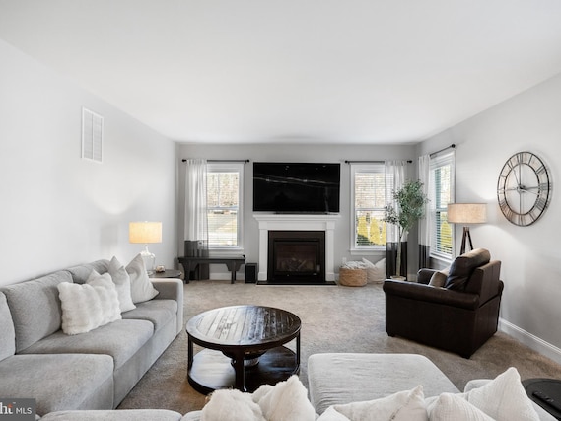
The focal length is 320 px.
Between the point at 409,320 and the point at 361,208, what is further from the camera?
the point at 361,208

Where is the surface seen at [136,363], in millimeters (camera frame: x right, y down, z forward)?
(-1086, 1154, 2462)

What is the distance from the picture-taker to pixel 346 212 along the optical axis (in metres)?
6.26

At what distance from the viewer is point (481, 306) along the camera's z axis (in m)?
3.02

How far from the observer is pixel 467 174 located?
4425 millimetres

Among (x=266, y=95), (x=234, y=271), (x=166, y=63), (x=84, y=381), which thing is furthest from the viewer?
(x=234, y=271)

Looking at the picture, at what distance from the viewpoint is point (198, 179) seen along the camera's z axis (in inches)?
241

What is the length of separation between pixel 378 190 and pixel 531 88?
3166 millimetres

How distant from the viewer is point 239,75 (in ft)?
10.1

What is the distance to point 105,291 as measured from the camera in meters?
2.62

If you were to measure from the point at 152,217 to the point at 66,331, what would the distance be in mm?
2851

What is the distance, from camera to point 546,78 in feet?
10.1

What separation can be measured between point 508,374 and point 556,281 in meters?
2.64

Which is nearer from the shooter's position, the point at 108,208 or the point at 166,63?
the point at 166,63

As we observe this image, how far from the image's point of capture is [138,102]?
3837mm

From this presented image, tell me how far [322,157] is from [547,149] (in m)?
3.62

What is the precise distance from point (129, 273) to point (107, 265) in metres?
0.31

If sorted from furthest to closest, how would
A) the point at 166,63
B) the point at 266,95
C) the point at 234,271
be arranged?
the point at 234,271
the point at 266,95
the point at 166,63

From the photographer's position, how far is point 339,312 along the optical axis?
4.31 m

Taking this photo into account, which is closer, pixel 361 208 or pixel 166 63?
pixel 166 63

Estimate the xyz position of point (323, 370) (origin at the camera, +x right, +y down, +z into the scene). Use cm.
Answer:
(24, 90, 182)

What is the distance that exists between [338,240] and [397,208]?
125 centimetres

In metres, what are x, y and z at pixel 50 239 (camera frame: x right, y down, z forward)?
(-2.05, 0.25, 2.91)
